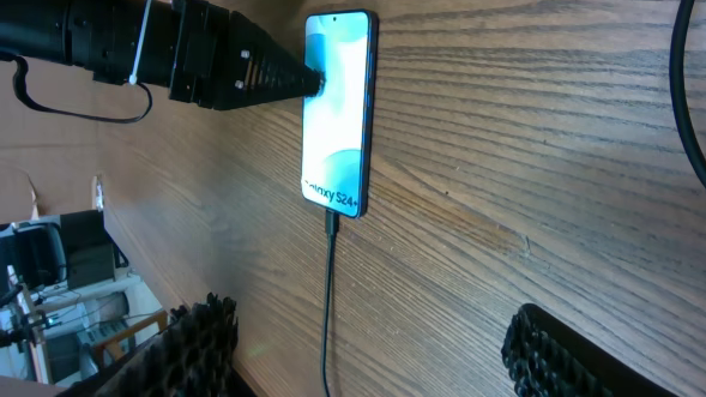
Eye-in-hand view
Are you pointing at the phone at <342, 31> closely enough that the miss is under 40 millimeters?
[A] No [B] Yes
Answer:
[A]
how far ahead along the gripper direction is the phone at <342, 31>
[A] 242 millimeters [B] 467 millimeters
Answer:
[A]
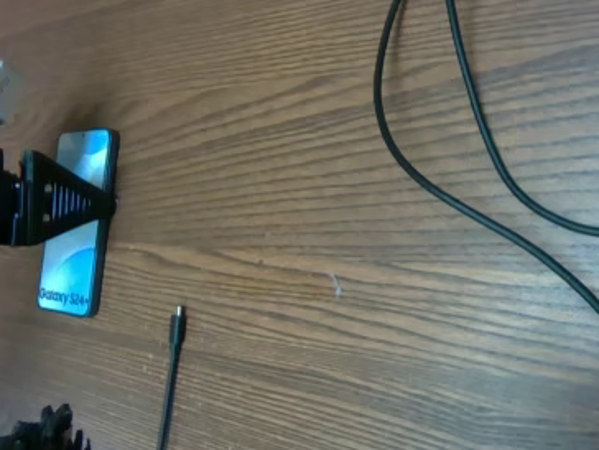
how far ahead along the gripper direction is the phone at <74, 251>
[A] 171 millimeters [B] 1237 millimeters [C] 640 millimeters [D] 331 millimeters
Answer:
[D]
